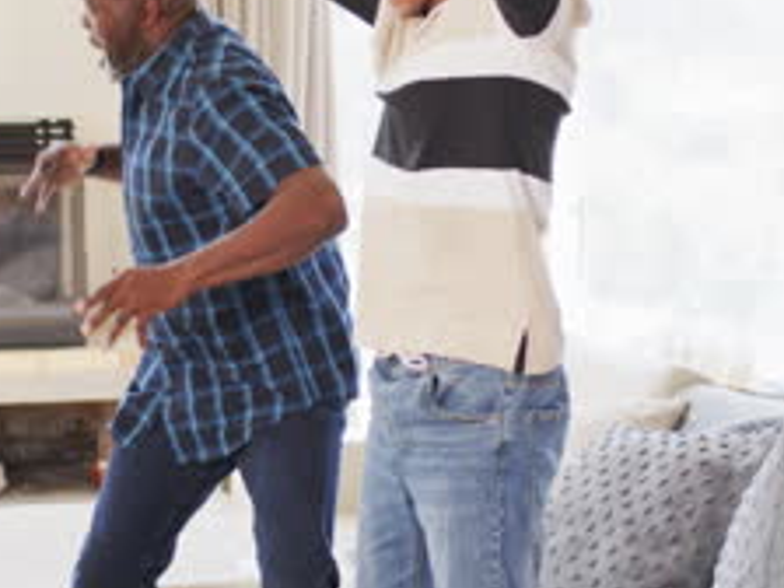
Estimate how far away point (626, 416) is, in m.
3.371
